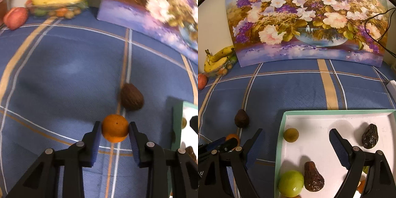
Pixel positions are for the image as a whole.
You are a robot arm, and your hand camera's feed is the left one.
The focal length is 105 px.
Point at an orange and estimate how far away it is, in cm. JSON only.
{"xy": [115, 130], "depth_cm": 11.6}
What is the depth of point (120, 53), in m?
0.20
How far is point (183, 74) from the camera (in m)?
0.24
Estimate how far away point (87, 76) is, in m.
0.17
